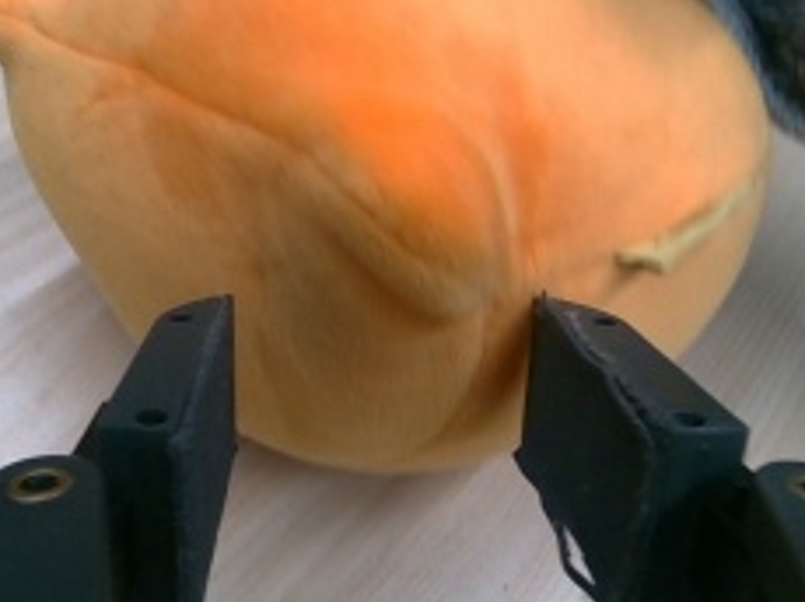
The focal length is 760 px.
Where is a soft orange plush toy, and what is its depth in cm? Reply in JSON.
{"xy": [386, 113], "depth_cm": 10.9}
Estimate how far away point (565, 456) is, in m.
0.091
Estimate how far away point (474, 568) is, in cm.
16.0
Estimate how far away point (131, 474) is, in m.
0.073
